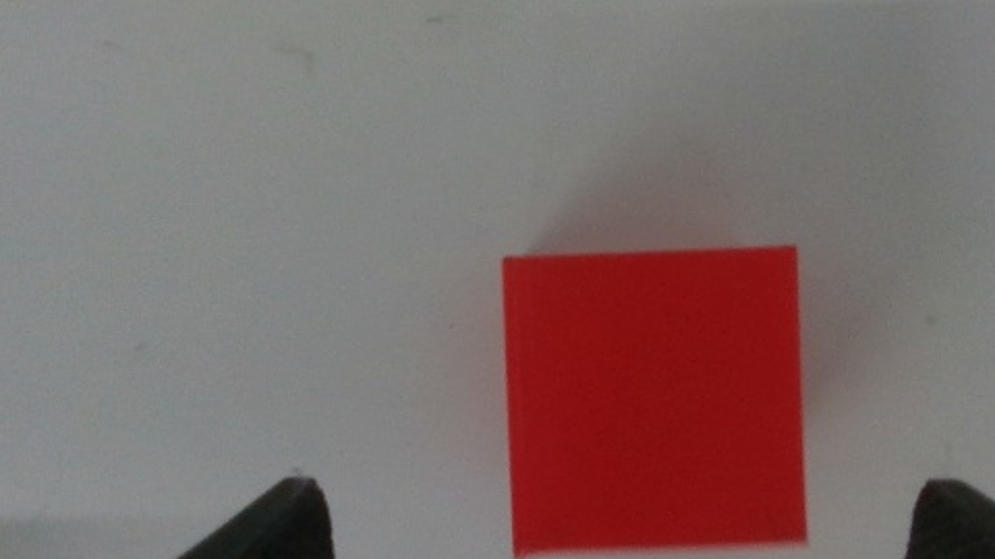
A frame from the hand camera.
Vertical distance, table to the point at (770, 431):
0.053 m
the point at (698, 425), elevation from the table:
0.053 m
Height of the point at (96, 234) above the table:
0.000 m
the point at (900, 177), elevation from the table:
0.000 m
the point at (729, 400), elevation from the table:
0.053 m
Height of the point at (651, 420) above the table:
0.054 m
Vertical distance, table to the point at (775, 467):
0.053 m
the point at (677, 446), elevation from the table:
0.053 m
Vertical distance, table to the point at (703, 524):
0.052 m
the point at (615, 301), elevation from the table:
0.054 m
